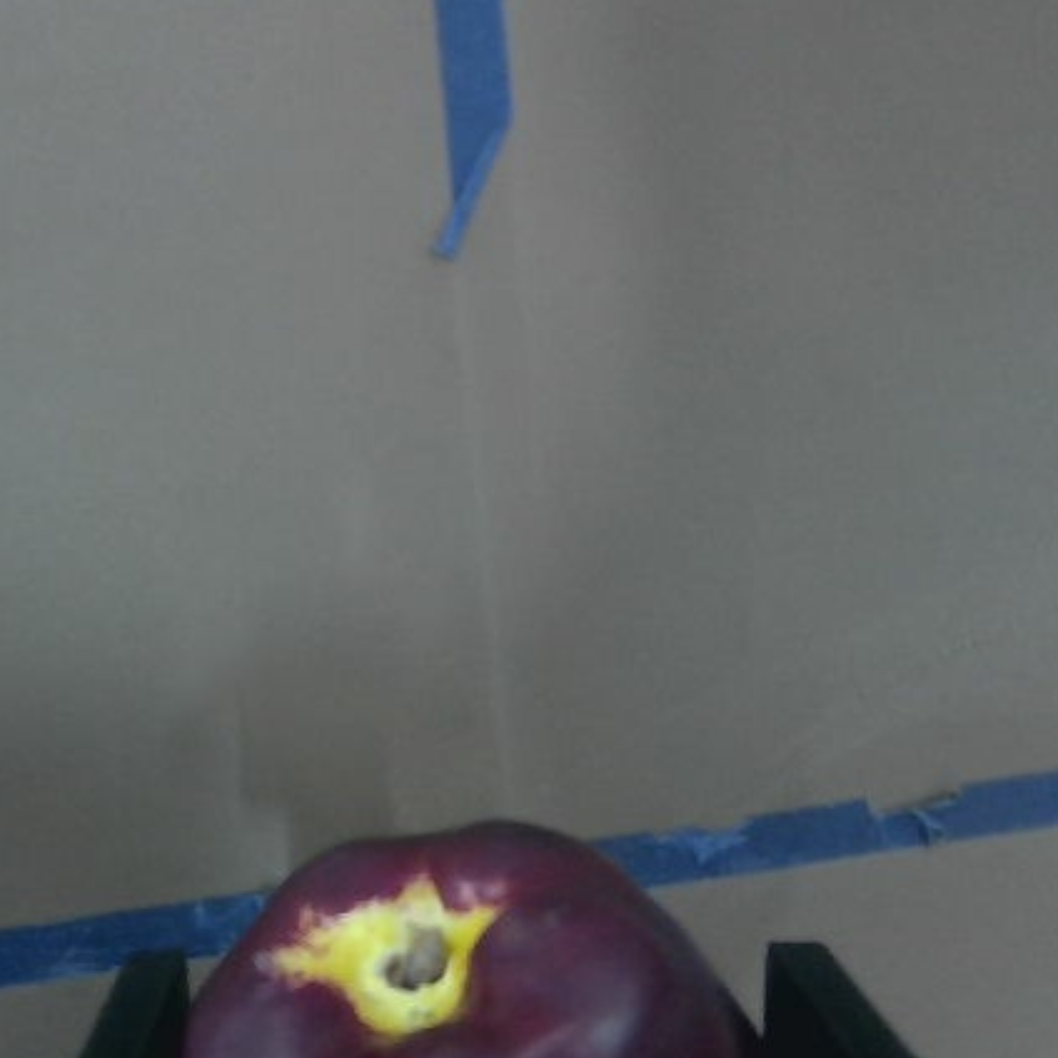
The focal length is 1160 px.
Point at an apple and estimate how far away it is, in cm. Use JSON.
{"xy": [470, 994], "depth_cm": 14.0}
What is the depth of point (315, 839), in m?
0.183
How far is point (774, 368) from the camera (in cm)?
17.6
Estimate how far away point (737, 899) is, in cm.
19.0
